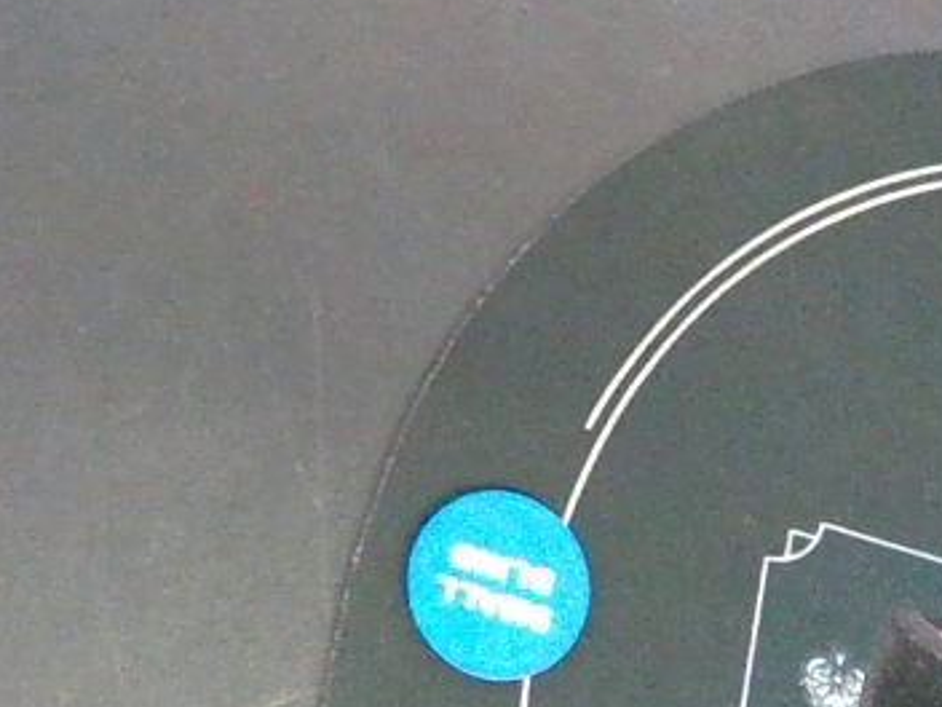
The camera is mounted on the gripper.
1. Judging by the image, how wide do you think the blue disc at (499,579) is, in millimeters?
48 mm
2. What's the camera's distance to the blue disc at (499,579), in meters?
0.275 m
